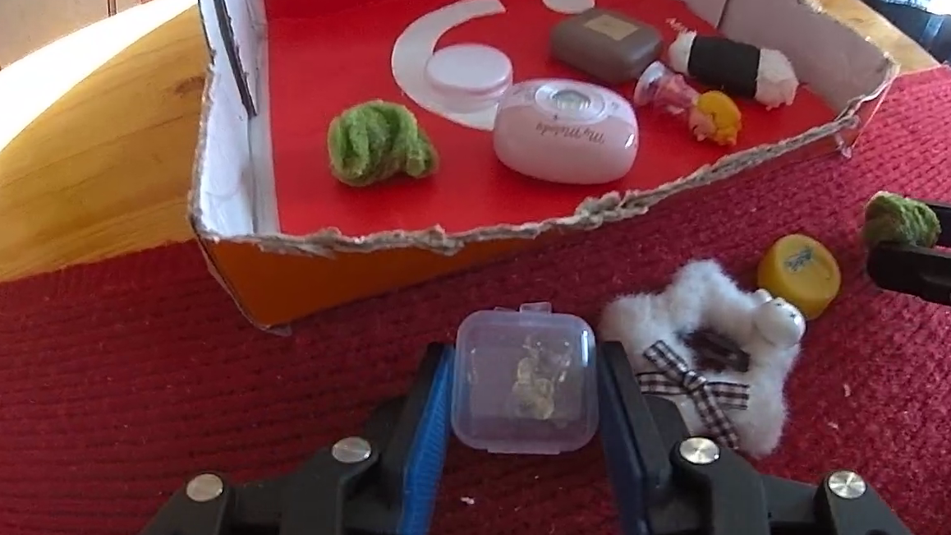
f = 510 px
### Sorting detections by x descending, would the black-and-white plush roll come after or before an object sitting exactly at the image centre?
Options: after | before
before

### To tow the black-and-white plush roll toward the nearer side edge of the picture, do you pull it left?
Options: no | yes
no

